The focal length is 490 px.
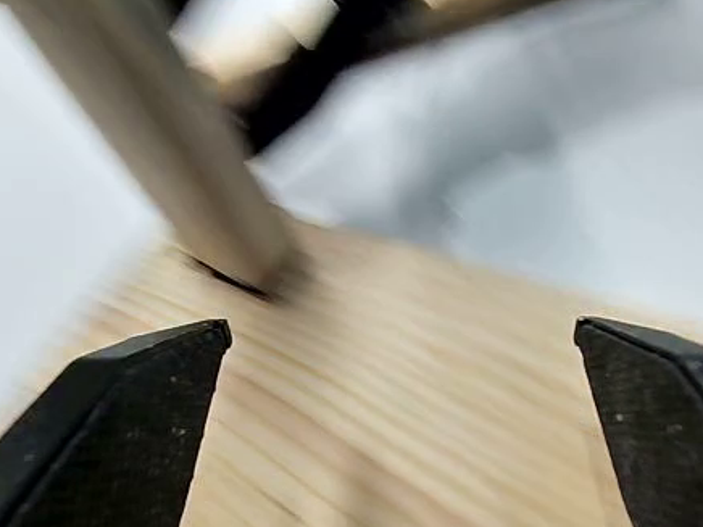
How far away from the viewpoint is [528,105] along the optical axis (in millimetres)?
216

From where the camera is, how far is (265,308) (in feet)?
0.580

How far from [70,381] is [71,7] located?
0.100 m

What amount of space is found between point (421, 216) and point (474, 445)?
103 mm

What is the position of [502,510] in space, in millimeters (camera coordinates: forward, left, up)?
(111, -36, -59)

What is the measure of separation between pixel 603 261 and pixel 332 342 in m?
0.093

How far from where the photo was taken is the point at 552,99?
0.699 feet

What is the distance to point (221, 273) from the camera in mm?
192

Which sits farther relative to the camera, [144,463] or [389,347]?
[389,347]

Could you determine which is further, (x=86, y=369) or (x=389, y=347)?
(x=389, y=347)

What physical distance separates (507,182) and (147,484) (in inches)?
6.67

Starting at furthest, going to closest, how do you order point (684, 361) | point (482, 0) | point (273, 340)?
1. point (482, 0)
2. point (273, 340)
3. point (684, 361)

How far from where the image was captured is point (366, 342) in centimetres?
15.3

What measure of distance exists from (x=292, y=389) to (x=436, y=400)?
0.046 m

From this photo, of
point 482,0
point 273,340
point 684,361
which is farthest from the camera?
point 482,0

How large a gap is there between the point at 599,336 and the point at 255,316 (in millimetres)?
120

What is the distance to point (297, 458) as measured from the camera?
13.7cm

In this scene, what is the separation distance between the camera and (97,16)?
12.8 centimetres

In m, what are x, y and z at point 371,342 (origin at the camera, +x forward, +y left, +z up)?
(0.152, -0.006, -0.025)

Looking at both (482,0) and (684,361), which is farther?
(482,0)

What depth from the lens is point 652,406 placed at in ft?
0.223

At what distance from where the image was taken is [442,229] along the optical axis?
0.631 ft

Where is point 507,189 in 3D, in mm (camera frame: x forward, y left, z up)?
(195, -63, 30)
